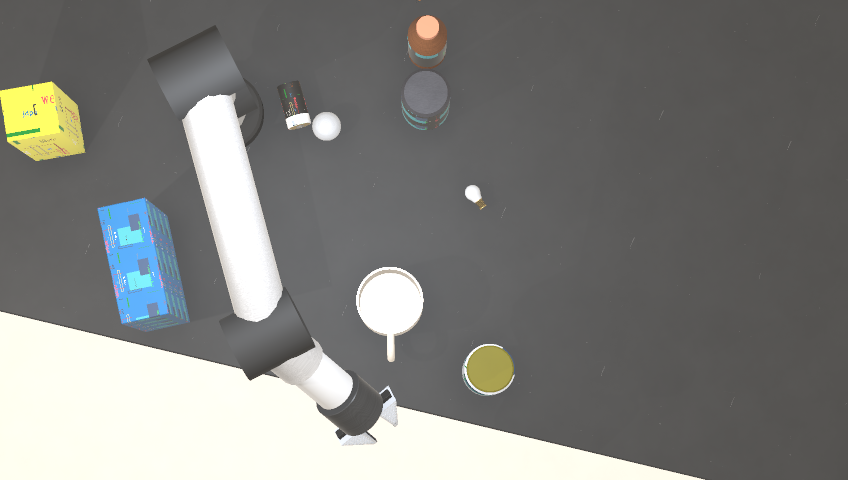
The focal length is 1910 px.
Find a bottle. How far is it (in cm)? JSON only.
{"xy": [427, 41], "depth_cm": 252.9}
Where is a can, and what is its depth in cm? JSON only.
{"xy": [425, 99], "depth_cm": 253.9}
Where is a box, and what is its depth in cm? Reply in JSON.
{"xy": [42, 121], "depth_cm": 246.7}
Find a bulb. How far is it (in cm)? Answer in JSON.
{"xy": [475, 196], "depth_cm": 263.1}
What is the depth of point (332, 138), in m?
2.633
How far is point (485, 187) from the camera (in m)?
2.652
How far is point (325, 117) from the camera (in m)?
2.622
